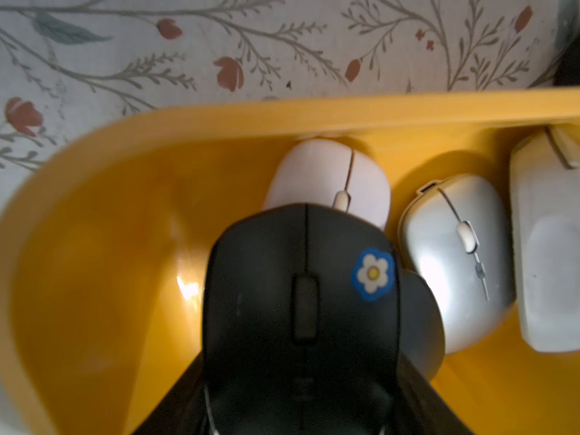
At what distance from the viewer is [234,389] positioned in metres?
0.07

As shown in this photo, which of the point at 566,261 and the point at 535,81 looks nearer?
the point at 566,261

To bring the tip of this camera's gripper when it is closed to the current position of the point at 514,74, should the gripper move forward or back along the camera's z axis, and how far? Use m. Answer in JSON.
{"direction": "forward", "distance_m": 0.021}

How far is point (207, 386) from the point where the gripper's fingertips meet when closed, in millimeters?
39

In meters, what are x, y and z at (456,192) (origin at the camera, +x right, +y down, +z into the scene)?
(0.077, -0.011, 0.111)

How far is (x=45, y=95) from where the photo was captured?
91mm

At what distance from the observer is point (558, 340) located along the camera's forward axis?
102mm

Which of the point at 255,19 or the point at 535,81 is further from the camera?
the point at 535,81

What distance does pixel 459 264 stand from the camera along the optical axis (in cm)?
11.2

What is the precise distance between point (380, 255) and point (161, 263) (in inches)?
3.71

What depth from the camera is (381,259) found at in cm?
6.6

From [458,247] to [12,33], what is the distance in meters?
0.19

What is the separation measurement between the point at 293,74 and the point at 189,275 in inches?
3.82

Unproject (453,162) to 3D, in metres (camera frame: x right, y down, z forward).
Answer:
(0.081, -0.025, 0.118)

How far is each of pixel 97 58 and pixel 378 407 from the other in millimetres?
139

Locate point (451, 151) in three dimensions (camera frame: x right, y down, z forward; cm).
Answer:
(7.8, -3.0, 11.6)

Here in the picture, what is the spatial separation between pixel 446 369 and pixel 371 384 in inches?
4.79

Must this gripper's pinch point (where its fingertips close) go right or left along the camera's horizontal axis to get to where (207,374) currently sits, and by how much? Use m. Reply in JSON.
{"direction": "left", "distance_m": 0.024}

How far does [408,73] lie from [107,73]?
122 mm

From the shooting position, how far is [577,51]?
110 millimetres

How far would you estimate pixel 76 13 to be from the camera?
0.09 m

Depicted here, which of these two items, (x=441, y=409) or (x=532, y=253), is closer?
(x=441, y=409)

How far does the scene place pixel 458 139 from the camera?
0.11m

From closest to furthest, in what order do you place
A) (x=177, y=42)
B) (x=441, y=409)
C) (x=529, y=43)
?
1. (x=441, y=409)
2. (x=177, y=42)
3. (x=529, y=43)

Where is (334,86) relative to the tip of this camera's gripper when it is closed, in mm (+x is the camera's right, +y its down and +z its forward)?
(17, -104, 10)

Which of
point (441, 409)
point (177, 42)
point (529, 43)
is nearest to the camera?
point (441, 409)

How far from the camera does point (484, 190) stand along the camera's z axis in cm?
11.2
